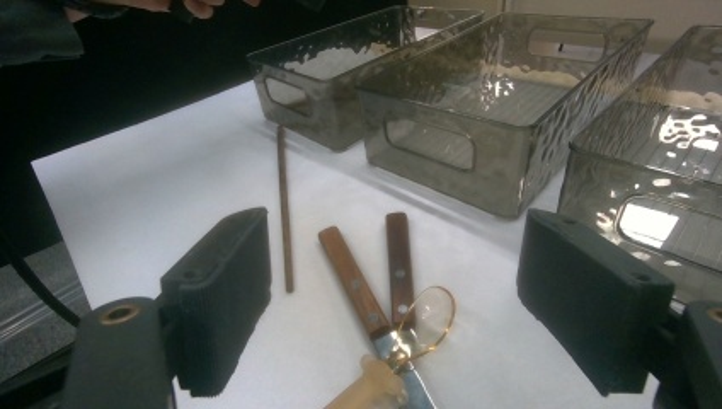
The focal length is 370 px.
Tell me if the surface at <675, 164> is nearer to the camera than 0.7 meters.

yes

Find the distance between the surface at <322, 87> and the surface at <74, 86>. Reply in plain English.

approx 1.006 meters

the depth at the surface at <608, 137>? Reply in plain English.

It's 0.249 meters away.

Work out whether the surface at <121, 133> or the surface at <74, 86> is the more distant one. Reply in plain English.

The surface at <74, 86> is deeper.

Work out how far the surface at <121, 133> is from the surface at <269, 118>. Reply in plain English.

0.206 meters

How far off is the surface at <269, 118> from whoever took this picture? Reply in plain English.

It's about 0.451 meters away.

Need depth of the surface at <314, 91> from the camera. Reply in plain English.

Roughly 0.350 meters from the viewpoint.

